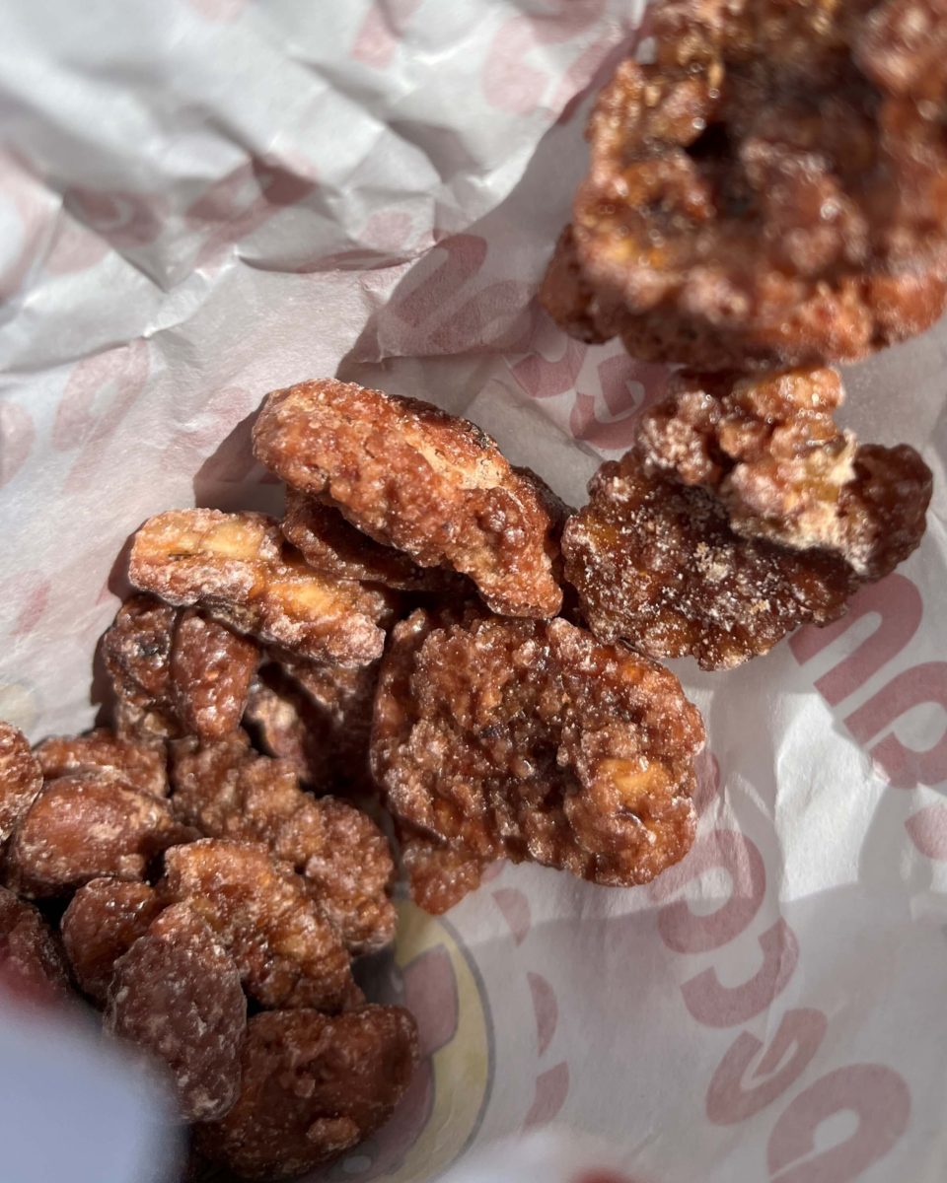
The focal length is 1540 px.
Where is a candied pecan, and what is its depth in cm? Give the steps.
Pixel: (538, 746)
Endpoints: (379, 687), (692, 805)
Apparent size = √((692 - 379)² + (805 - 687)²) = 335 px
Actual size ≈ 3.0 cm
Depth = focal length × actual size / apparent size = 1540 × 3.0 / 335 = 13.8 cm
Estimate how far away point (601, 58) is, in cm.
12.3
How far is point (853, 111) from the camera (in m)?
0.107
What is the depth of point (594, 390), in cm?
14.2
